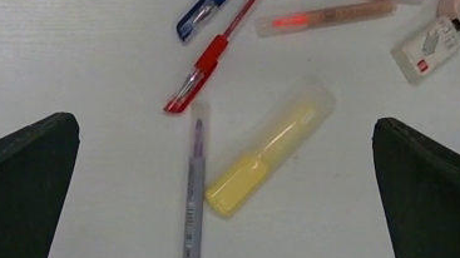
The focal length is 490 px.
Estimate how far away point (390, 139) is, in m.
0.133
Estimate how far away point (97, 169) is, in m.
0.317
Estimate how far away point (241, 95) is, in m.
0.350
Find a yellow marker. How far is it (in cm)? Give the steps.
Position in the image: (300, 118)
Endpoints: (212, 207), (326, 89)
Size in pixels = √((326 − 212)² + (207 − 89)²) = 164 px
Physical size ≈ 12.1 cm
Depth = focal length × physical size / size in pixels = 490 × 12.1 / 164 = 36.2 cm
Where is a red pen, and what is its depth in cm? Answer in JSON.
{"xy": [204, 67], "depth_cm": 33.9}
